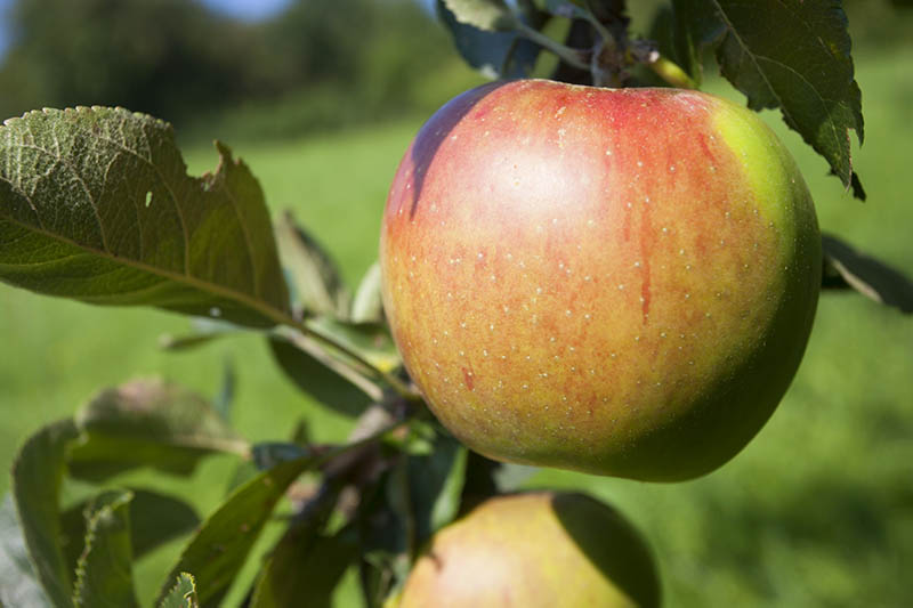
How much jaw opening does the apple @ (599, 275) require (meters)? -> 0.071 m
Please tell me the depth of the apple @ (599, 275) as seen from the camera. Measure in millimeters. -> 214 mm
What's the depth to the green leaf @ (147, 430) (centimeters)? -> 32.2 cm
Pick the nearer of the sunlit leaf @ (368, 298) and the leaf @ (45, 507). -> The leaf
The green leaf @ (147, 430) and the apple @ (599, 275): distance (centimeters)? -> 14.9 cm
